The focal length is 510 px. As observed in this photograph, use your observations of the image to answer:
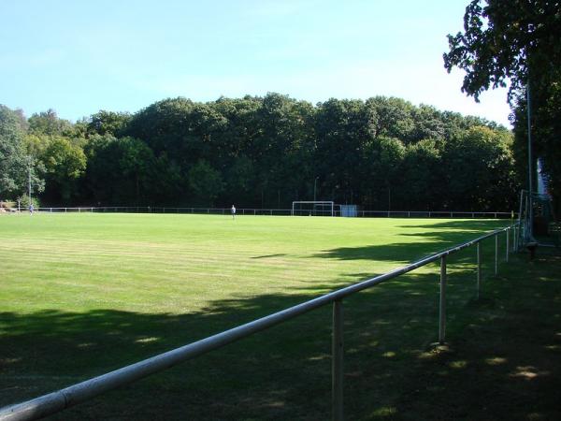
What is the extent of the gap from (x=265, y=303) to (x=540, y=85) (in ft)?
27.8

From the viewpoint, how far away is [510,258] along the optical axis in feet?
55.9

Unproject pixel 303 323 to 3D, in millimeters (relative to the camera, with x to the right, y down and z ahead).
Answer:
(351, 1725, 7789)

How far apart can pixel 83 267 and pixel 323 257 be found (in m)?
7.29

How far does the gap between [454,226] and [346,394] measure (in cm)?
3735

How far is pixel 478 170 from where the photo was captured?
71.4m

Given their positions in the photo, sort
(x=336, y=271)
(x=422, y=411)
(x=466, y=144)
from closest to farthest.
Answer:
(x=422, y=411) < (x=336, y=271) < (x=466, y=144)

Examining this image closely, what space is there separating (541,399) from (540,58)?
7409 millimetres

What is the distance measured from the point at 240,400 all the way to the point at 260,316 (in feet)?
10.7

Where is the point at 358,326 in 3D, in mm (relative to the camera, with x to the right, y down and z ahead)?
(1165, 1722, 7590)

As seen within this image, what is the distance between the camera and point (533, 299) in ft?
32.6

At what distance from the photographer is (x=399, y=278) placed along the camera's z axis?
12297 mm

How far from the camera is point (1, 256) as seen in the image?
16.0m

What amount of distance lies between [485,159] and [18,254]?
2618 inches

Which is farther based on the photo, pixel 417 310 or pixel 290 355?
pixel 417 310

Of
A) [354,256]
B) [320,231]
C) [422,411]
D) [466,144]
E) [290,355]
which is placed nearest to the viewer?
[422,411]

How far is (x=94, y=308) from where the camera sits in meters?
8.67

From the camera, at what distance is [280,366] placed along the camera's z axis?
5.70 metres

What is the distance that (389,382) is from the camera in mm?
5273

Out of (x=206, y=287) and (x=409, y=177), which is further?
(x=409, y=177)

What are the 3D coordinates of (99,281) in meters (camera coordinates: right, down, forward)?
(-4.08, 1.59, 11.48)

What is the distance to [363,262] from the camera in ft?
49.8

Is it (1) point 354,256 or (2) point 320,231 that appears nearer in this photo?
(1) point 354,256
